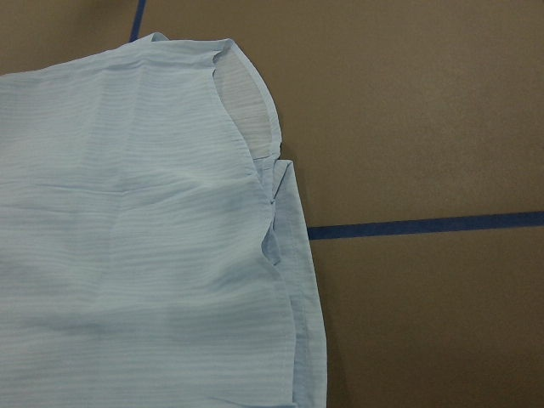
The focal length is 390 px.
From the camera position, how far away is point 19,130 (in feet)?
1.406

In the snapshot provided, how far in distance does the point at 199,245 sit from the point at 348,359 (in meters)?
0.137

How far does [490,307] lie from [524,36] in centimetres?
21.9

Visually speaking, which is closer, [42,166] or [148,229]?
[148,229]

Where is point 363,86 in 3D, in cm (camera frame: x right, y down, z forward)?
(7.6, -9.8, 33.2)

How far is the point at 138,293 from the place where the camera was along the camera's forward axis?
0.993ft

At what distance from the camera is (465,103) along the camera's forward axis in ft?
0.987

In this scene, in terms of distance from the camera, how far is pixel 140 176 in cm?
35.6

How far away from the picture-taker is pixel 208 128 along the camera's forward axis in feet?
1.176

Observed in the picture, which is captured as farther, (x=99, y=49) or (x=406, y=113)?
(x=99, y=49)

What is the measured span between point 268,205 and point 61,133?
250 mm

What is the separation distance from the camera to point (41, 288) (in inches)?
12.94

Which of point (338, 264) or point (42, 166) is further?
point (42, 166)

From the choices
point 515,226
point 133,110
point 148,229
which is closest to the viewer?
point 515,226

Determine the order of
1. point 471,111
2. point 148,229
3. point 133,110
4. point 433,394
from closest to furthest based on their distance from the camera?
point 433,394
point 471,111
point 148,229
point 133,110

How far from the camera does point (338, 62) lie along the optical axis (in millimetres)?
349

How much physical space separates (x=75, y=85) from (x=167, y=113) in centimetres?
13.6

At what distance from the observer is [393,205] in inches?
11.15

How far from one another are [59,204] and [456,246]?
13.37 inches

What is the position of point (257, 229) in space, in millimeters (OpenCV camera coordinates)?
(-11, 21, 298)

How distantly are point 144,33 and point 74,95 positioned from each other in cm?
10.4

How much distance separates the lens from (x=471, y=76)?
0.308 metres

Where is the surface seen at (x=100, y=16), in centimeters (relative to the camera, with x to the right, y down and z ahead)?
(-20.8, -22.5, 47.3)
